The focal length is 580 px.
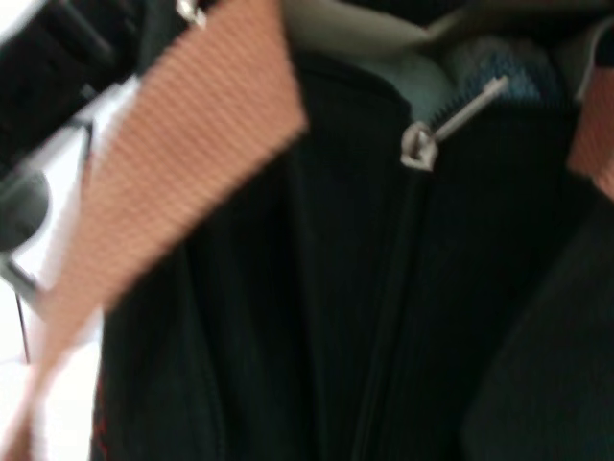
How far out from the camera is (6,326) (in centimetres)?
71.1

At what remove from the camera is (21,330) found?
0.714m

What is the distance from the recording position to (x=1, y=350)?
0.709 metres

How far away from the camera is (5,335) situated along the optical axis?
709mm
